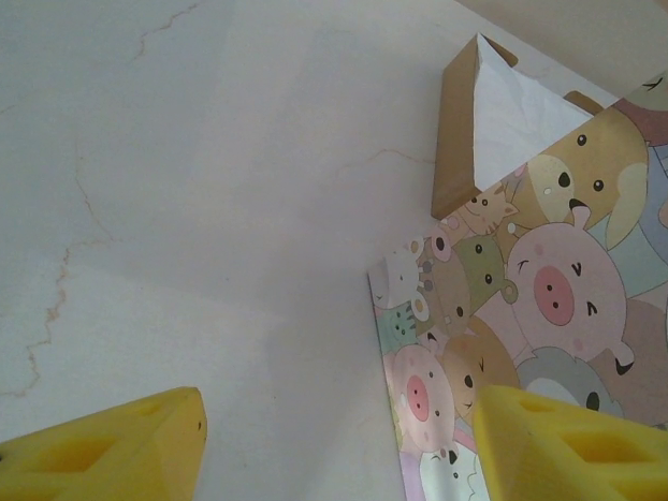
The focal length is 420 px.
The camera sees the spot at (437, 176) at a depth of 40.8 cm.
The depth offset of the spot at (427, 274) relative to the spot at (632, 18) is -29.2 cm.
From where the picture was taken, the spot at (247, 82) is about 35.9 cm away.
